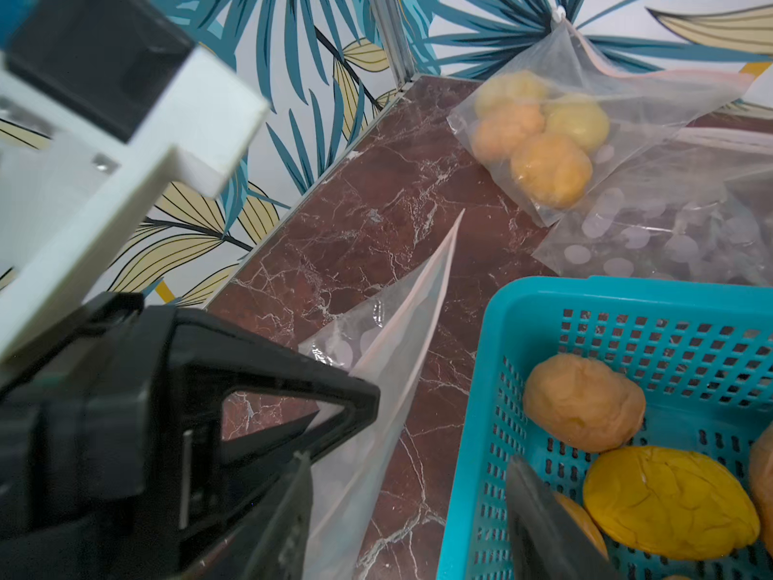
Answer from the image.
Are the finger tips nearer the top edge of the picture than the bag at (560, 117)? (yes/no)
No
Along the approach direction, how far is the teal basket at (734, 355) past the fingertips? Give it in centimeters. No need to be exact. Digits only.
10
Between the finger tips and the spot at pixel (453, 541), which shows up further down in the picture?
The spot at pixel (453, 541)
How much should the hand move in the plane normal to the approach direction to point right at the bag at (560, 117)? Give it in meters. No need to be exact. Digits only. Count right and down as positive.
(0.17, -0.08)
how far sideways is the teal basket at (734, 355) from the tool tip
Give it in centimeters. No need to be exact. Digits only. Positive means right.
20
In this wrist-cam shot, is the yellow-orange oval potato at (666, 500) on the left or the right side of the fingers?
right
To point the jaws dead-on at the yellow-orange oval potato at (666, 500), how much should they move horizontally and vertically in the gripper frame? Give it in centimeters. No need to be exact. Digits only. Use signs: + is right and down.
(15, 10)
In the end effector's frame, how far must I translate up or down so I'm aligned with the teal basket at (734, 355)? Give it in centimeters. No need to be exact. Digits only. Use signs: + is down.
4
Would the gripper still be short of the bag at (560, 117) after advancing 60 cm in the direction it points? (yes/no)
No
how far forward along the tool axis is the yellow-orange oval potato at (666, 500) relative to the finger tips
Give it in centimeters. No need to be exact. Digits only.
6
